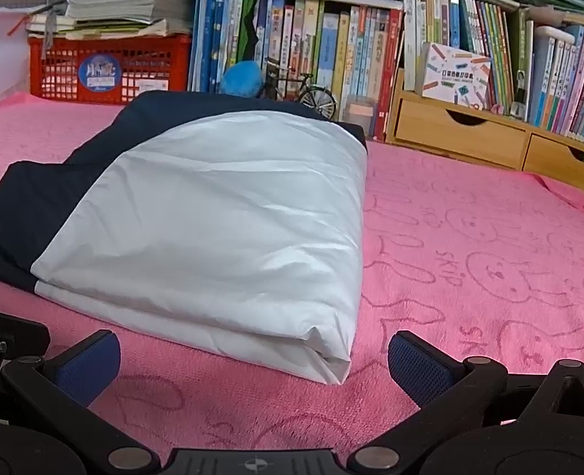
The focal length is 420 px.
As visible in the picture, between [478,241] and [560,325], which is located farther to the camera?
[478,241]

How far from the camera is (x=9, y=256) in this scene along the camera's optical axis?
204 mm

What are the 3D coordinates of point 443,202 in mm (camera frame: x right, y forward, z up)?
(166, 439, 37)

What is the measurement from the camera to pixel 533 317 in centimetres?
25.9

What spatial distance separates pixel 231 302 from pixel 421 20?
0.652m

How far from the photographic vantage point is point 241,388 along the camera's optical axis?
0.181m

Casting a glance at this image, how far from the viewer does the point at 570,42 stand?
543 mm

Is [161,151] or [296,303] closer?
[296,303]

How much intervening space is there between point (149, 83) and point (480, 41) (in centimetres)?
58.9

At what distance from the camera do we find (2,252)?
0.695 feet

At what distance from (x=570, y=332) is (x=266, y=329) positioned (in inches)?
8.68

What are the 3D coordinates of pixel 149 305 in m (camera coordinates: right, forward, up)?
(-0.068, 0.193, -0.033)

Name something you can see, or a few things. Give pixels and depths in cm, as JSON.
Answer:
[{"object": "red crate", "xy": [109, 71], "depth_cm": 67.6}]

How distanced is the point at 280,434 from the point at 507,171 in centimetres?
61.3

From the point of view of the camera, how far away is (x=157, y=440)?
0.150 metres

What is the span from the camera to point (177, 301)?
0.191 m

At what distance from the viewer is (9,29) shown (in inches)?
23.74

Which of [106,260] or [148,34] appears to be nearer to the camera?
[106,260]
